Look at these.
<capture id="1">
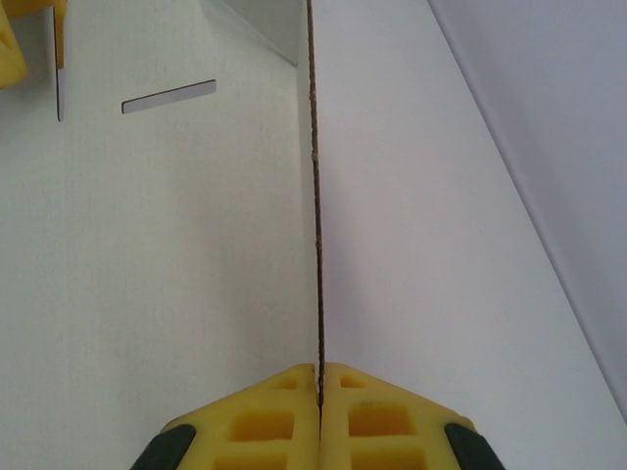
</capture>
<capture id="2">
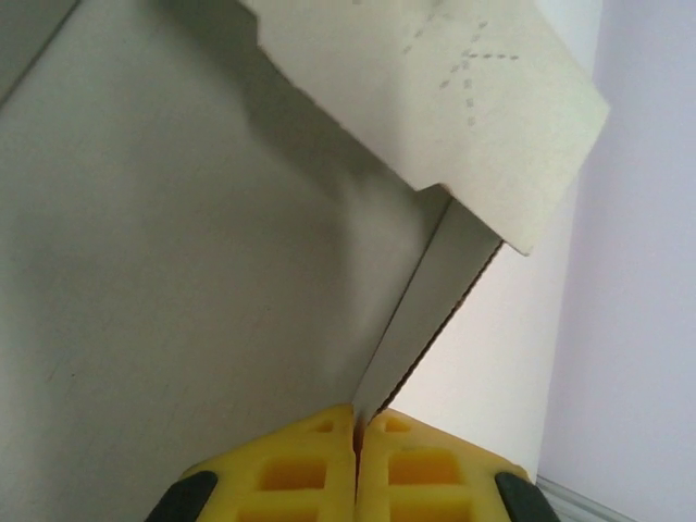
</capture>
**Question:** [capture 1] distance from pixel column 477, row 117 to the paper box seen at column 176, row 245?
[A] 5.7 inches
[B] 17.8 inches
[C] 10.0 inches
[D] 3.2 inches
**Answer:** [B] 17.8 inches

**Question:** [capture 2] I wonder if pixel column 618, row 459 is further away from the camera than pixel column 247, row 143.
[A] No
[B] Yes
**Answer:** [B] Yes

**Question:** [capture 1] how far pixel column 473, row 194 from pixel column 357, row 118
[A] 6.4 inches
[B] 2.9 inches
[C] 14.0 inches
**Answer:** [A] 6.4 inches

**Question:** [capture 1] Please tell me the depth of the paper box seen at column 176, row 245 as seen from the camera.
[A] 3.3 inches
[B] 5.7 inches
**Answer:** [B] 5.7 inches

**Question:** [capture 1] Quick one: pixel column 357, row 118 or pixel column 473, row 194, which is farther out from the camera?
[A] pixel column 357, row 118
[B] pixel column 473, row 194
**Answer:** [B] pixel column 473, row 194

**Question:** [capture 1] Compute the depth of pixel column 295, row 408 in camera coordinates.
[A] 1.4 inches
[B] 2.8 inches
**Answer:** [B] 2.8 inches

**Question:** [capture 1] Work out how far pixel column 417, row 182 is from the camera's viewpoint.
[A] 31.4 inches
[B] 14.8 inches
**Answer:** [B] 14.8 inches

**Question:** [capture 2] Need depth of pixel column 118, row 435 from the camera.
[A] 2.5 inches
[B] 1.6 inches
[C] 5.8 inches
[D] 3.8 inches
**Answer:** [D] 3.8 inches

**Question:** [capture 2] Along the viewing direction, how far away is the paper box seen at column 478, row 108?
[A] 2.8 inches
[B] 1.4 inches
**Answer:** [A] 2.8 inches

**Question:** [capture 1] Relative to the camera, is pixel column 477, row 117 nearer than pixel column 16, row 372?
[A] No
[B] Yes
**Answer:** [A] No

